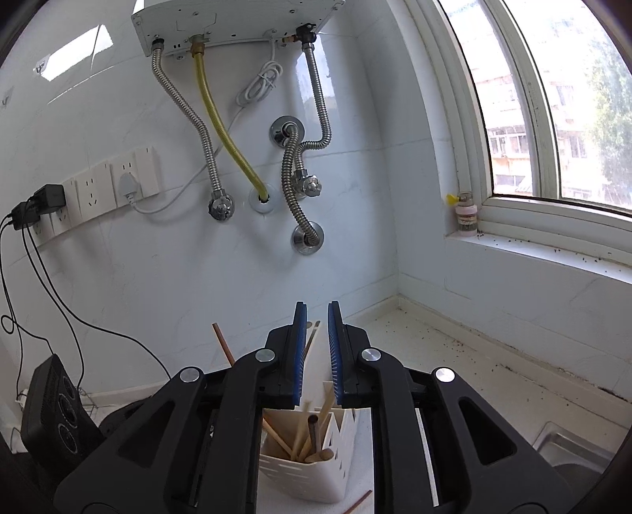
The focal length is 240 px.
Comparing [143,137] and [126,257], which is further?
[126,257]

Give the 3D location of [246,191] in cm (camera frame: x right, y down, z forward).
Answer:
(-11.9, -10.1, 40.5)

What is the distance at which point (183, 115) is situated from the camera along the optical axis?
0.33 m

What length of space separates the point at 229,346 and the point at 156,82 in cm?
53.6

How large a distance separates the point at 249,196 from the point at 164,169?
162mm

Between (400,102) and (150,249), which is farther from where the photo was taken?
(400,102)

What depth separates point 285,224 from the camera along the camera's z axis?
0.45 m

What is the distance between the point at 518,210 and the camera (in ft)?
1.02

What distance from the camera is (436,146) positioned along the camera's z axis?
1.232ft

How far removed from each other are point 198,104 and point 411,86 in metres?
0.39

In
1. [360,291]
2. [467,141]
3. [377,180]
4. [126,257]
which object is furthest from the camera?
[360,291]

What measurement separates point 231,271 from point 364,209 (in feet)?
0.98

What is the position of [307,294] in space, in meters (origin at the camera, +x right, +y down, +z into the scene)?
(-0.014, 0.091, 0.495)

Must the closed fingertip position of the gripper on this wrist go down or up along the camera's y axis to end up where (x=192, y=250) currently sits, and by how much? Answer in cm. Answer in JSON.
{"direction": "up", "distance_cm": 3.6}

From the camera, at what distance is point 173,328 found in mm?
395

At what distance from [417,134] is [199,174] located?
0.40 m

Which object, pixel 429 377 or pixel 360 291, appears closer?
pixel 429 377

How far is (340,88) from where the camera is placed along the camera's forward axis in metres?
0.43

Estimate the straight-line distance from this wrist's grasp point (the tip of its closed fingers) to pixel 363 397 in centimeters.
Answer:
6.7

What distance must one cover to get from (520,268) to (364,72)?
1.673 ft

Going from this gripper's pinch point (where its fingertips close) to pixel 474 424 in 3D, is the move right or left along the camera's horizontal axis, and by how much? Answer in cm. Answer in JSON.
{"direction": "right", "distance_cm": 4.4}

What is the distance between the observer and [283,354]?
0.264 feet

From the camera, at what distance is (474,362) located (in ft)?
1.13

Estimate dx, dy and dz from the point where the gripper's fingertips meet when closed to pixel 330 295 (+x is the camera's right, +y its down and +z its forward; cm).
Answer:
(3.3, 6.1, 38.8)

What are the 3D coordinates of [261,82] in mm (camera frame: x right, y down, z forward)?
(-90, -285, 336)

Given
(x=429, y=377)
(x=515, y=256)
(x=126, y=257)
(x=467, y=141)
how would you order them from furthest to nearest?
(x=467, y=141) > (x=126, y=257) > (x=515, y=256) > (x=429, y=377)

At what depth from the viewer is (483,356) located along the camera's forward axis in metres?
0.35
